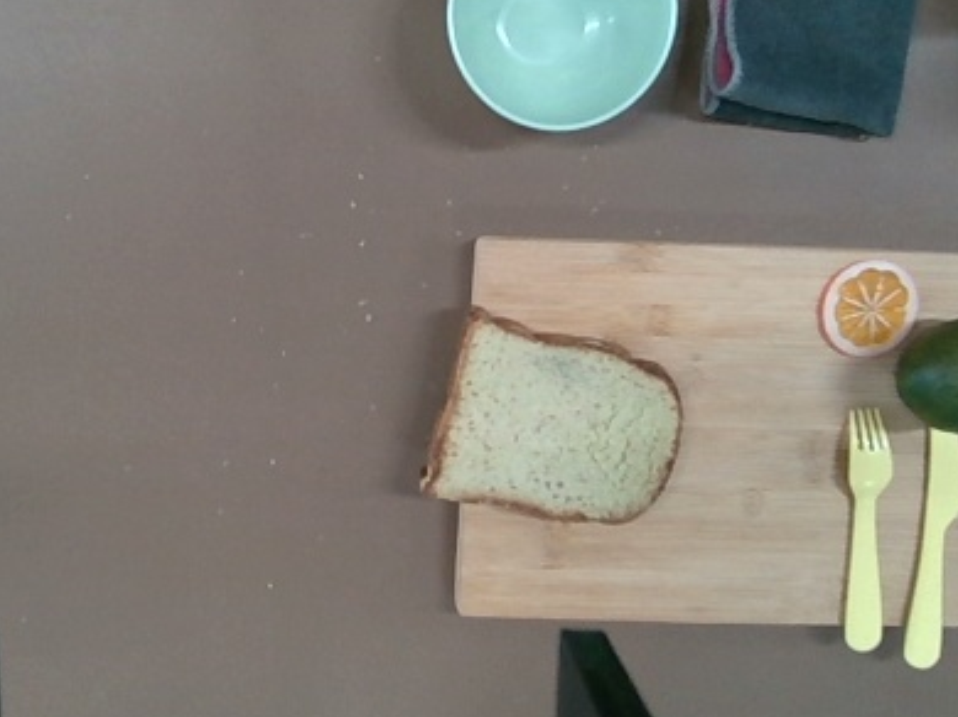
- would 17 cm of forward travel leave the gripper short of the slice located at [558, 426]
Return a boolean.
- True
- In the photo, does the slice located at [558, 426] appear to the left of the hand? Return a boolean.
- False
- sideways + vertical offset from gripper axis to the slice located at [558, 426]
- 13.7 cm to the right and 5.6 cm down
